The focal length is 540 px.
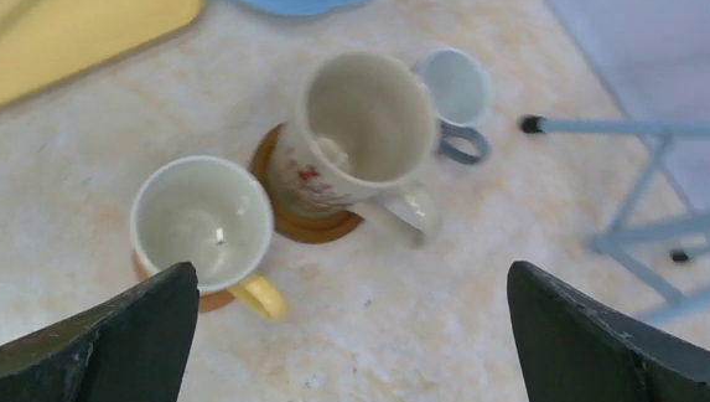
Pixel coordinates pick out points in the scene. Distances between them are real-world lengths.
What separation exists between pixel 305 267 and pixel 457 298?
0.487ft

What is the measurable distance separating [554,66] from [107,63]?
18.75 inches

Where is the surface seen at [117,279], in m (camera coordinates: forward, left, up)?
(0.399, 0.176, -0.058)

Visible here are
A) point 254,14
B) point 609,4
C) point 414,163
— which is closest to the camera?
point 414,163

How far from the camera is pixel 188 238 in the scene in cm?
41.0

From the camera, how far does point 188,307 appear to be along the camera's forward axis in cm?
13.8

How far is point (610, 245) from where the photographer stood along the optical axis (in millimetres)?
518

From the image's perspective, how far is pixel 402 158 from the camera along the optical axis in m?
0.356

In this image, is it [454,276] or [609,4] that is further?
[609,4]

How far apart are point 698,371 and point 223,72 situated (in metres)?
0.450

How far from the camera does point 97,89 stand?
42.8 centimetres

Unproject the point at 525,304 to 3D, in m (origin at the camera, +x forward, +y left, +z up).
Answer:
(0.131, -0.042, -0.025)

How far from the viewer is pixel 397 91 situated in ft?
1.181

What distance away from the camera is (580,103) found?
0.622 m

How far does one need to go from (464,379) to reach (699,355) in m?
0.422

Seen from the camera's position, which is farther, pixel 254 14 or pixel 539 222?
pixel 539 222

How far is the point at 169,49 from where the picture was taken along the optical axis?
458 mm

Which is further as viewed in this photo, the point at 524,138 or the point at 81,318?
the point at 524,138

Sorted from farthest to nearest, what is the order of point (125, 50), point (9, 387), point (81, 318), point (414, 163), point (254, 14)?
1. point (254, 14)
2. point (125, 50)
3. point (414, 163)
4. point (81, 318)
5. point (9, 387)

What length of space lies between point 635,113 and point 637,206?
12.7cm

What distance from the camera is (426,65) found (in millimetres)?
452

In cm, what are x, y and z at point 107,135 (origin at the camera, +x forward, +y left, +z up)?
(42.2, 19.4, 5.1)
